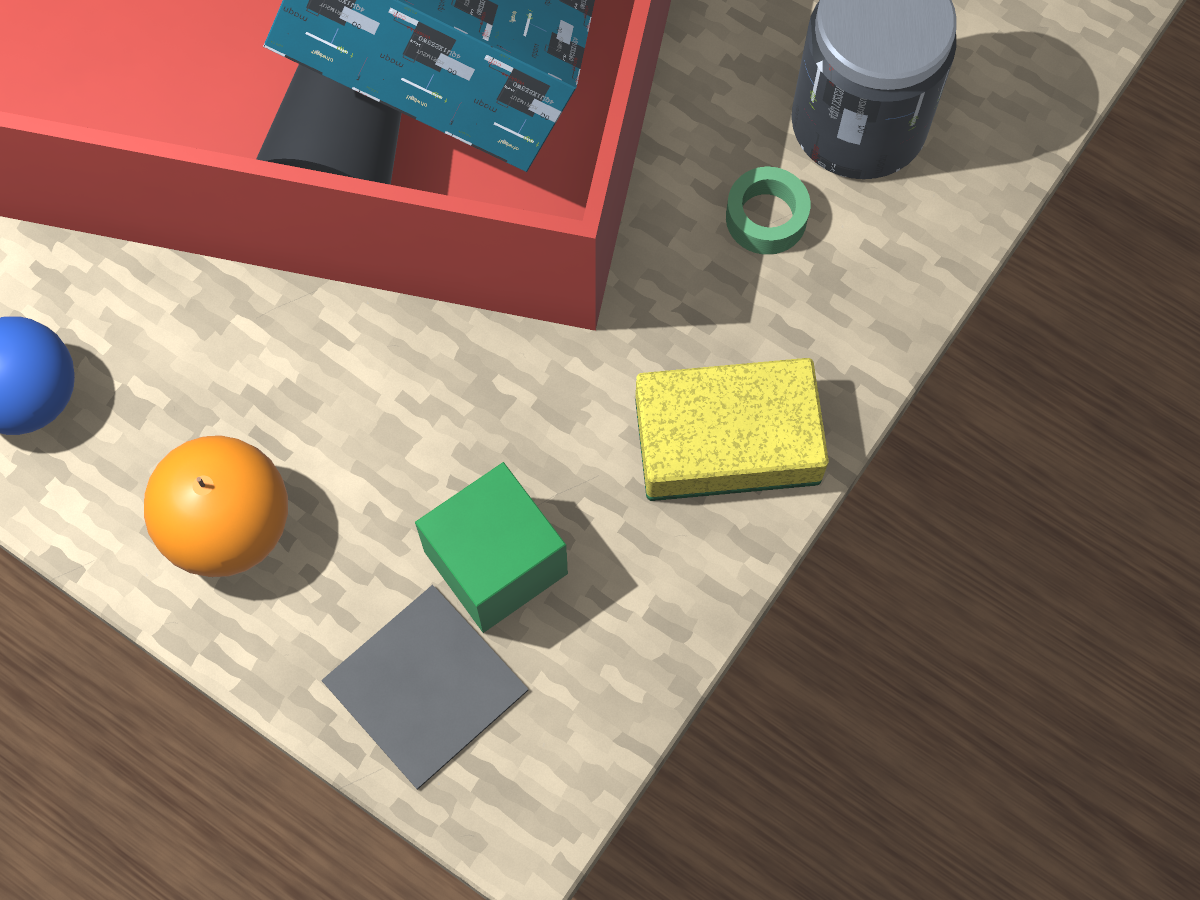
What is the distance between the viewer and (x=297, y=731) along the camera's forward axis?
96.8 centimetres

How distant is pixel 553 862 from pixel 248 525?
241mm

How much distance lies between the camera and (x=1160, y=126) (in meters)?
2.037

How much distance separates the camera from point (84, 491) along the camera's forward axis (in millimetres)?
1015

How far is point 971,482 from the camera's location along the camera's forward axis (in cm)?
189.1

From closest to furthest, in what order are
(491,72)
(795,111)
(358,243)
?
(491,72) → (358,243) → (795,111)

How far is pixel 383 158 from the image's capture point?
1.023m

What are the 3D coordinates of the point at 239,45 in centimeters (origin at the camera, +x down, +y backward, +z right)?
(-25.2, -111.2, -22.5)

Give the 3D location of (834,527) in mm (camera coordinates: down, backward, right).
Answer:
(81, -1874, 246)

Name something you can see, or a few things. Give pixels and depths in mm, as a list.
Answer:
- jar (872, 82): 983 mm

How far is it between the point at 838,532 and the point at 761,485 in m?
0.883

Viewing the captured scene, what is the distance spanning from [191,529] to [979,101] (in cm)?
54.3

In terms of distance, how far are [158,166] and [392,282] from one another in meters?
0.152

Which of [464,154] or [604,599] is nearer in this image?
[604,599]

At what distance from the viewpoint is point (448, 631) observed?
3.228 ft

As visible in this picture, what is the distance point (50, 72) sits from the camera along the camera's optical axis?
1.105 m

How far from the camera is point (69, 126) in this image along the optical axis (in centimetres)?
95.9
